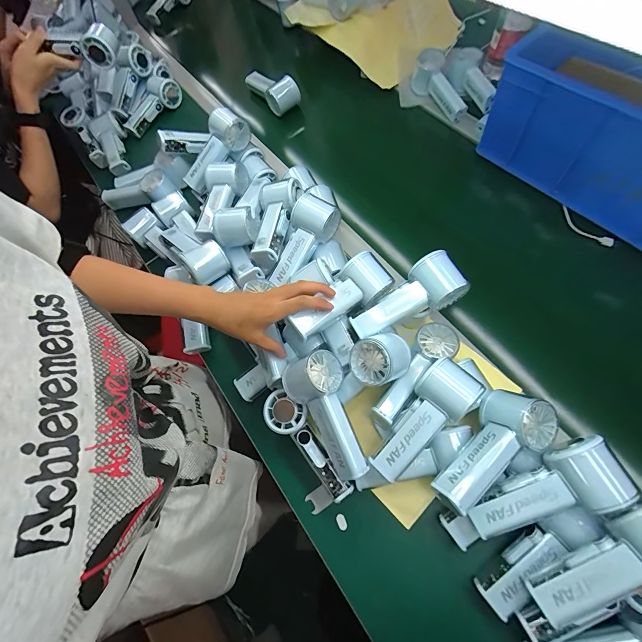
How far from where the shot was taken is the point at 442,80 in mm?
624

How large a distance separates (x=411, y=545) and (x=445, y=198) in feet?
2.653

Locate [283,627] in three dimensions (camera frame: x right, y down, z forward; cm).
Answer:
(-10.6, 86.8, 93.3)

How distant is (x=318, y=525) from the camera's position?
1.389 feet

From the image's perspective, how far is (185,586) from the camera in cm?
35.0

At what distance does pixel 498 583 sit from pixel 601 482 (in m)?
0.153

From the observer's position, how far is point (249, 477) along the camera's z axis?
0.475 metres

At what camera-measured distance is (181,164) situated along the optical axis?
65.7 cm

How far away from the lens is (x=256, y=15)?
0.980 m

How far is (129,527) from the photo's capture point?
18.7 cm

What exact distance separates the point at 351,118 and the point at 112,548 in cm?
109.1

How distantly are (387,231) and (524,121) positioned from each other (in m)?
0.564

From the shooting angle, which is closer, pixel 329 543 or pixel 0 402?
pixel 0 402

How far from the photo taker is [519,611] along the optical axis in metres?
0.340

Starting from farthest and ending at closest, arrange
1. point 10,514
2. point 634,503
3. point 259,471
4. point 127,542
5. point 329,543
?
point 259,471
point 329,543
point 634,503
point 127,542
point 10,514

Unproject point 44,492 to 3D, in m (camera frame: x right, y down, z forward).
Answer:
(-0.129, 0.080, 0.153)

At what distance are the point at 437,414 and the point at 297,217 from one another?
336mm

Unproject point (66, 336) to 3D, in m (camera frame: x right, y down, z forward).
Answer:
(-0.153, 0.009, 0.198)

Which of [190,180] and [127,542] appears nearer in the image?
[127,542]

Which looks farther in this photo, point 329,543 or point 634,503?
point 329,543

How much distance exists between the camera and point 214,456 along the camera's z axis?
0.407m

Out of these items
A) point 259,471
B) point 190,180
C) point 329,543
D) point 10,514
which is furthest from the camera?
point 190,180

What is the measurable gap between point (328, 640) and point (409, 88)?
1377mm
